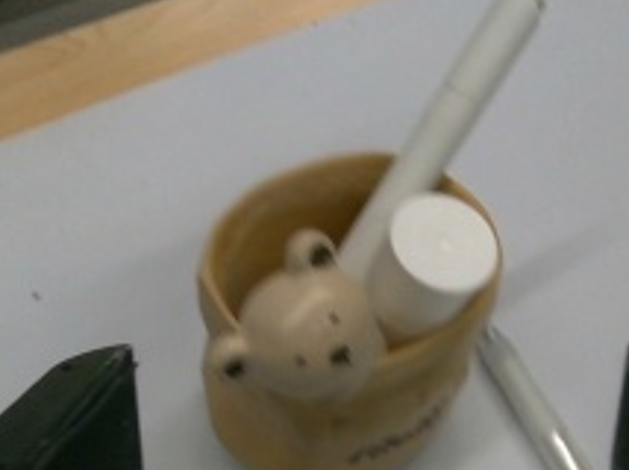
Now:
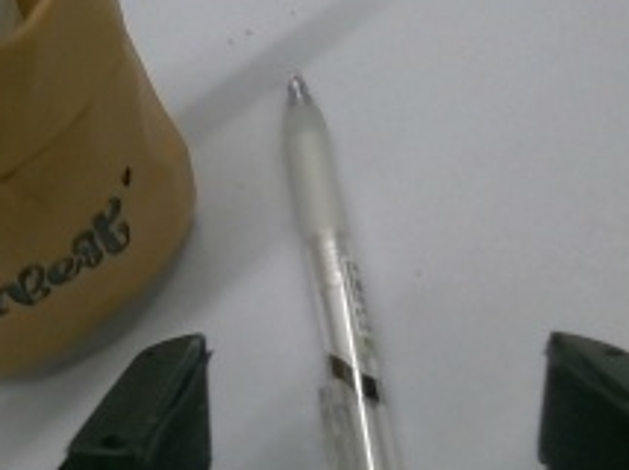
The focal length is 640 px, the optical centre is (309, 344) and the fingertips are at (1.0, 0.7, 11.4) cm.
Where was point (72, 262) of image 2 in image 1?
[408, 434]
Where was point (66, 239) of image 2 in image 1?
[416, 420]
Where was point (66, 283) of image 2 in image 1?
[397, 447]
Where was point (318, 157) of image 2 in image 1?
[524, 378]
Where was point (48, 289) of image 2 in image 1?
[387, 450]
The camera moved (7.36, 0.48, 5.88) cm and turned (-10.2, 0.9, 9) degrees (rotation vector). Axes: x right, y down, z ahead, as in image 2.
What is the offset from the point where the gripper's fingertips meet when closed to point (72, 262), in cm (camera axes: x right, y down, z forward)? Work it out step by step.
In image 1: (408, 434)
Lens distortion: small
Without the rotation = (408, 434) rotated by (10.2, -0.9, -9) degrees = (401, 304)
Parallax in x = 401 - 72 = 329 px
Pixels from centre = 401 - 309 = 92 px
Depth = (focal length * move right - pixels from centre * move ahead) / parallax = (640 * 7.36 - 92 * 5.88) / 329 = (4710.4 - 540.96) / 329 = 4169.44 / 329 = 12.7 cm
Right of the camera = (x - centre x) * depth / focal length = (72 - 309) * 12.7 / 640 = -4.7 cm
Down from the camera = (y - centre y) * depth / focal length = (262 - 344) * 12.7 / 640 = -1.6 cm
From the fingertips = (right, down, depth) - fingertips = (-4.7, -1.6, 12.7) - (1.0, 0.7, 11.4) = (-5.7, -2.3, 1.3) cm
If I closed now, would that point be between the fingertips? no
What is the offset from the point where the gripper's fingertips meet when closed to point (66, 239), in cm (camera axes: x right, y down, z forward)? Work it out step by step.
In image 1: (416, 420)
Lens distortion: small
Without the rotation = (416, 420) rotated by (10.2, -0.9, -9) degrees = (407, 289)
Parallax in x = 407 - 66 = 341 px
Pixels from centre = 407 - 309 = 98 px
Depth = (focal length * move right - pixels from centre * move ahead) / parallax = (640 * 7.36 - 98 * 5.88) / 341 = (4710.4 - 576.24) / 341 = 4134.16 / 341 = 12.1 cm
Right of the camera = (x - centre x) * depth / focal length = (66 - 309) * 12.1 / 640 = -4.6 cm
Down from the camera = (y - centre y) * depth / focal length = (239 - 344) * 12.1 / 640 = -2.0 cm
From the fingertips = (right, down, depth) - fingertips = (-4.6, -2.0, 12.1) - (1.0, 0.7, 11.4) = (-5.6, -2.7, 0.7) cm
If I closed now, would that point be between the fingertips? no
